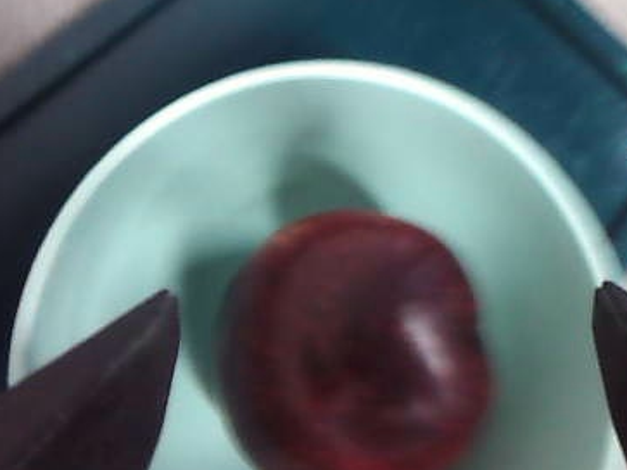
What's the sideways correction so the jaws line up with the plum located at [356, 355]? 0.8 cm to the left
At what distance from the camera does the plum located at [356, 355] appear? 15.7 cm
